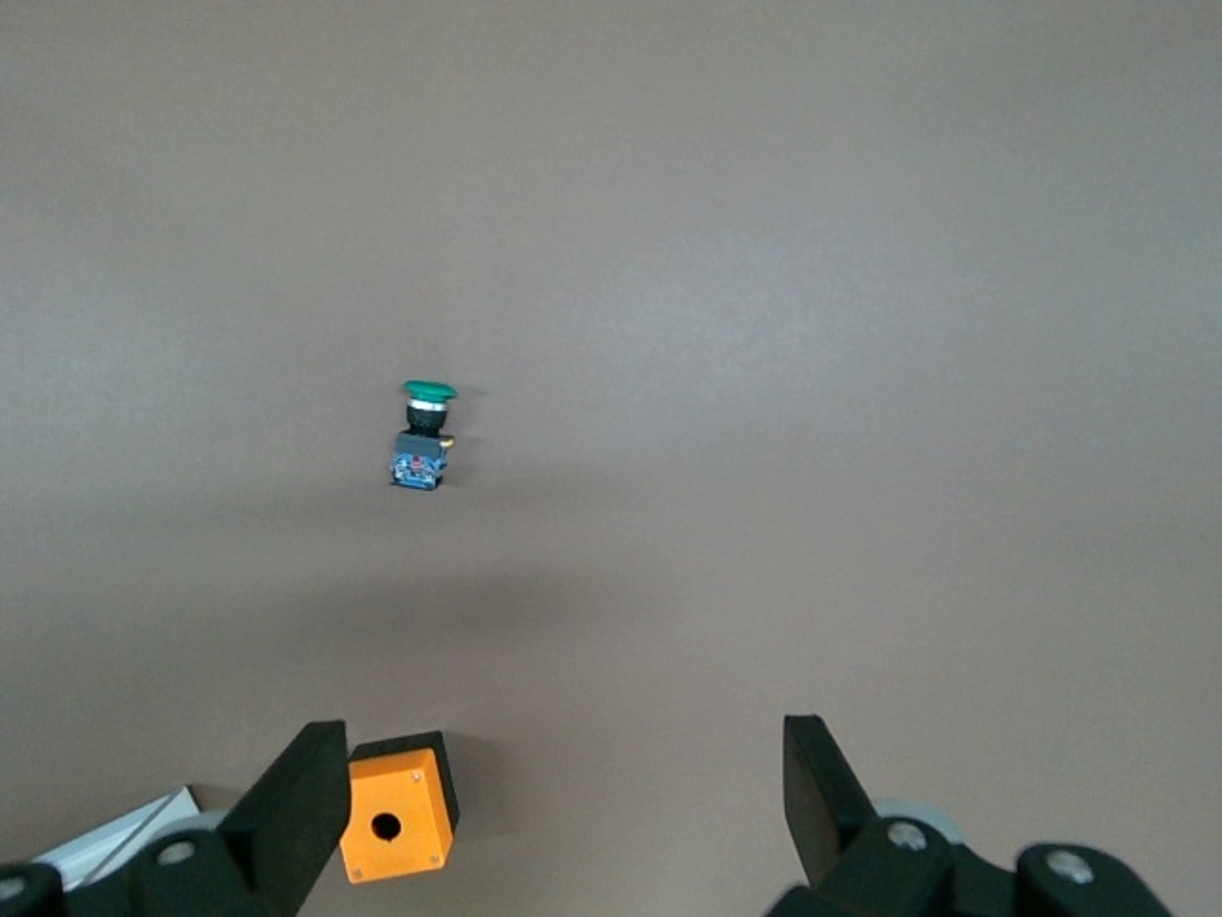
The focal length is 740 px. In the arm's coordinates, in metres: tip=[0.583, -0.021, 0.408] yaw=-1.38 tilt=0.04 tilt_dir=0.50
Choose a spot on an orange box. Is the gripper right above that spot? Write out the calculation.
Orange box: at (405, 807)
Where the gripper would land: (603, 499)
Error right in the image ≈ -0.144 m
Error up in the image ≈ -0.216 m
Image right, in the arm's axes = (cos(yaw), sin(yaw)) = (cos(-1.38), sin(-1.38)) = (0.190, -0.982)
Image up, in the arm's axes = (-sin(yaw), cos(yaw)) = (0.982, 0.190)
Move = error right × image right + error up × image up = -0.144 × (0.190, -0.982) + (-0.216) × (0.982, 0.190) = (-0.239, 0.100) m
New position = tip + move = (0.583, -0.021) + (-0.239, 0.100) = (0.344, 0.079) m
Length of the move = √((-0.239)² + 0.100²) = 0.259 m
Lined up (within 0.02 m)? 0.259 ≥ 0.02, so no
